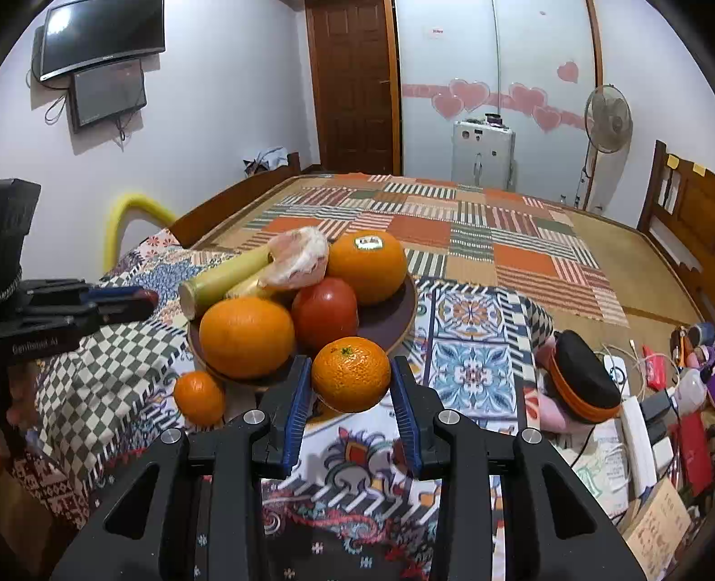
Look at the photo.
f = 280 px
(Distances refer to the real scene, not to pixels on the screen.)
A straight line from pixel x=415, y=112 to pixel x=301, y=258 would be 79.4 in long.
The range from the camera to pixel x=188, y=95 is 43.7 in.
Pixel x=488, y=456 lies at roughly 2.5 in from the camera.
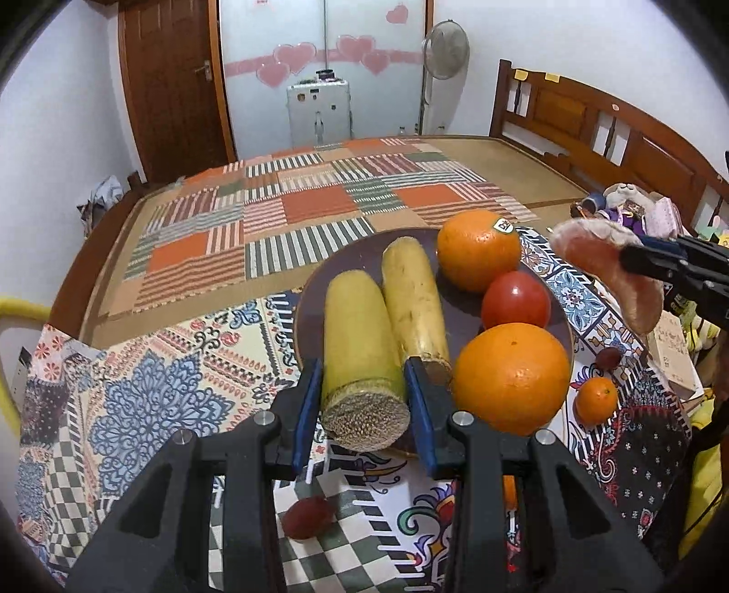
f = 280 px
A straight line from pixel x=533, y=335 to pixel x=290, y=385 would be 5.8 in long.
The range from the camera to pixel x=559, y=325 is 6.7 in.
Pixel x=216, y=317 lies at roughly 8.4 in from the camera.
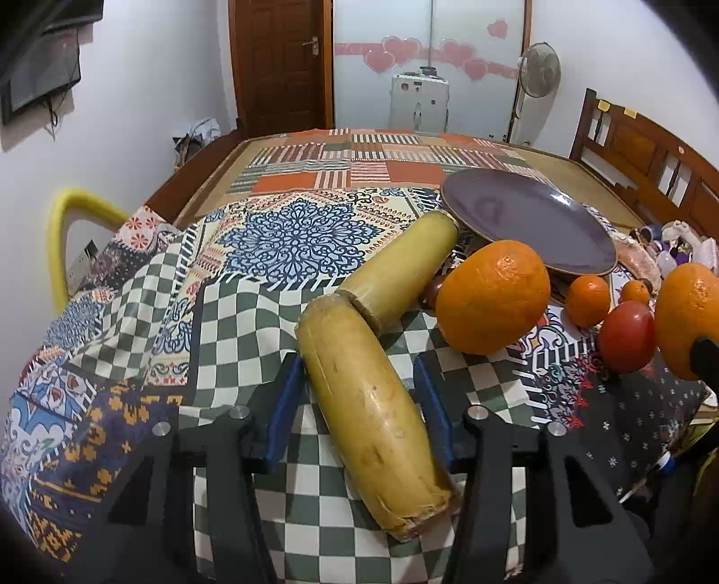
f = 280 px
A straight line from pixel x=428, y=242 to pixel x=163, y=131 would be 73.2 in long.
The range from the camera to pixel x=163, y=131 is 45.8 in.
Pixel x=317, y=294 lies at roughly 7.2 in from the camera.
